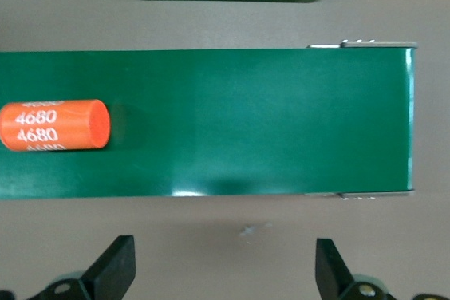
- range to the orange cylinder at pixel (53, 124) from gripper tips (cm): 19.8
